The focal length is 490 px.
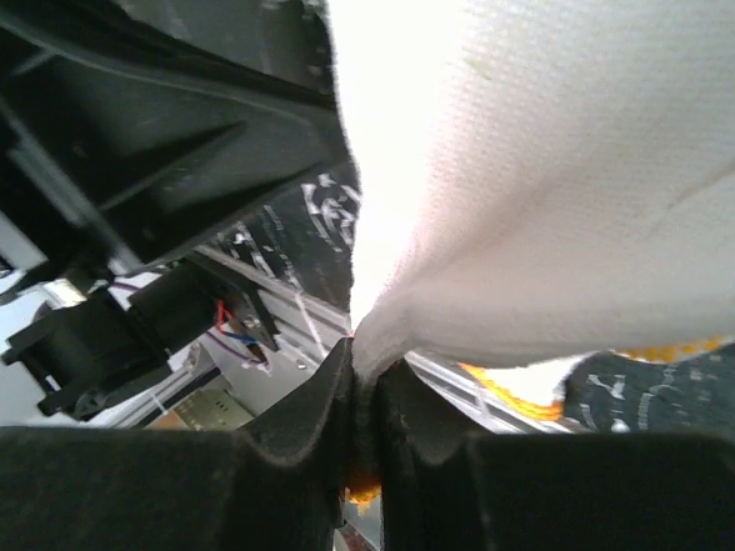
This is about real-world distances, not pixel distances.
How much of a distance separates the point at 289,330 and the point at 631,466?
0.34m

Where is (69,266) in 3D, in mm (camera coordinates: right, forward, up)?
(-89, 147, 3)

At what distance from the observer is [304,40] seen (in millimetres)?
157

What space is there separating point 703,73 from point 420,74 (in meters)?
0.06

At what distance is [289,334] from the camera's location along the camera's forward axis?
36.9cm

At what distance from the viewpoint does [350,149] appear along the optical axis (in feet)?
0.51

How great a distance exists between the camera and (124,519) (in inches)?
1.16

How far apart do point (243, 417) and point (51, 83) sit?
2.347ft

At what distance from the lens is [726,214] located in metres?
0.09

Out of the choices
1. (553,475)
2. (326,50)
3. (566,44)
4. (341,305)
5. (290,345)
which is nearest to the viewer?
(553,475)

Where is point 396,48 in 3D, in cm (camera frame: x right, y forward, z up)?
(0.7, 11.8, 5.5)

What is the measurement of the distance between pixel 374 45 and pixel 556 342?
0.08 metres

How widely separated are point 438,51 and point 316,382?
0.08 metres

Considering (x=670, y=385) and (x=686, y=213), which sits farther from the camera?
(x=670, y=385)

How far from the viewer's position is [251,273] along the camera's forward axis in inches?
13.73

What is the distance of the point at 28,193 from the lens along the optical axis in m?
0.15

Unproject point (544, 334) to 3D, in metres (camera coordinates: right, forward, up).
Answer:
(0.039, 0.108, -0.013)

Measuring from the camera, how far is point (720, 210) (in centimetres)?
9.0

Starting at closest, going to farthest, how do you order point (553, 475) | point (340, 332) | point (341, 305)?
point (553, 475), point (341, 305), point (340, 332)

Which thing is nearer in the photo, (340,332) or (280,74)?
(280,74)

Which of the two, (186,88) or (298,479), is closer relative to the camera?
(298,479)

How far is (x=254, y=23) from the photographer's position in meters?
0.17

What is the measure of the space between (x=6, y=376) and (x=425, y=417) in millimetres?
371
